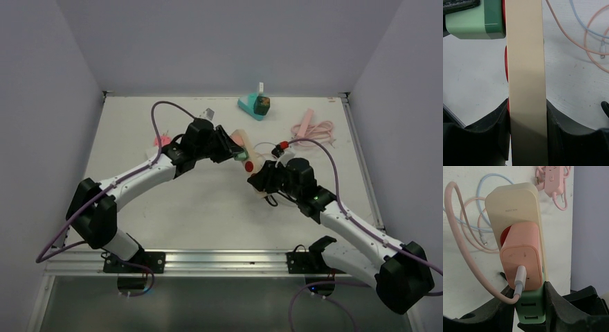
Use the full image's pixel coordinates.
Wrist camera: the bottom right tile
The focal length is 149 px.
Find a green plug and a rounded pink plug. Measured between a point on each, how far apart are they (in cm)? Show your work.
Green plug: at (530, 312), depth ≈ 12.5 cm
Rounded pink plug: at (521, 261), depth ≈ 10.2 cm
Offset across the image ≈ 4.4 cm
Depth offset = 12.5 − 10.2 = 2.3 cm
Straight-line distance = √(offset across the image² + depth offset²) = √(4.4² + 2.3²) = 5.0 cm
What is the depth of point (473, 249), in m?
0.296
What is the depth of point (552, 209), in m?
0.497
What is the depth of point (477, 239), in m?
0.298
